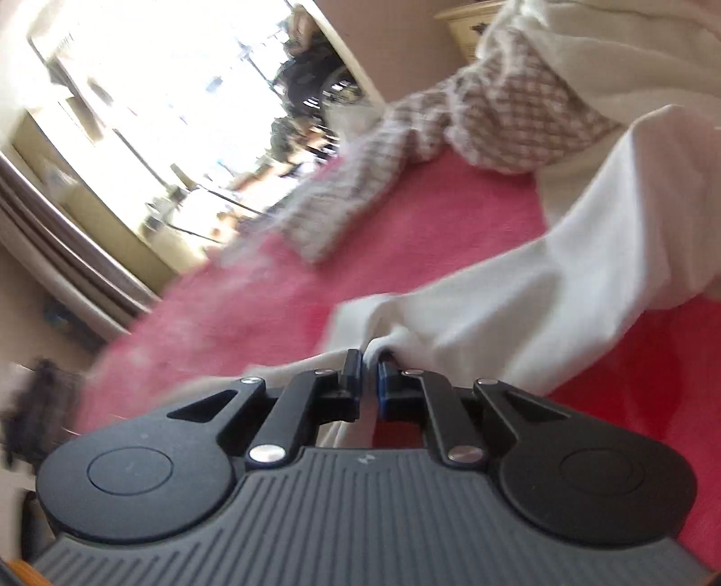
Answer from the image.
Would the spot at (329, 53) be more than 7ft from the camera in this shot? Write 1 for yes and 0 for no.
0
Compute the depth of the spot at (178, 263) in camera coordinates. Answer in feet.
I'd say 6.5ft.
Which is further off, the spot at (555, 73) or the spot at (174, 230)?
Farther: the spot at (174, 230)
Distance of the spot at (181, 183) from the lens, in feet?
Depth: 5.9ft.
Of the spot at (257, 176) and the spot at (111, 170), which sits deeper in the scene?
My answer is the spot at (257, 176).
